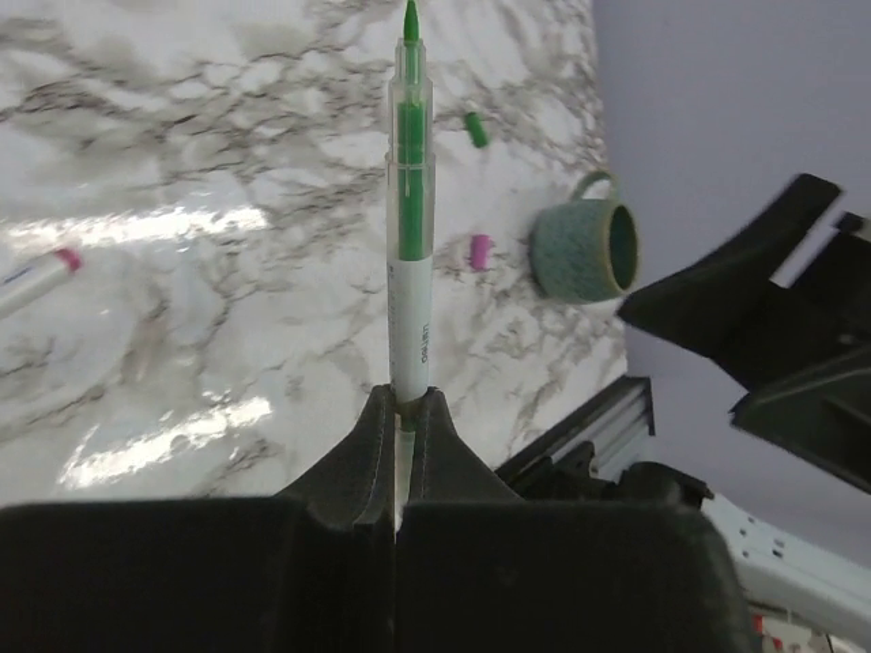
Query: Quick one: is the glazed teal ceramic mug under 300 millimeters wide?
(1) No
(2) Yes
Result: 2
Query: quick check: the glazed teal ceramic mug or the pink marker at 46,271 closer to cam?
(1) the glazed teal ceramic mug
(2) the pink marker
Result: 2
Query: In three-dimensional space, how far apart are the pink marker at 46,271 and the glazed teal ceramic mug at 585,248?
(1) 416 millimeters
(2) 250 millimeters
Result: 1
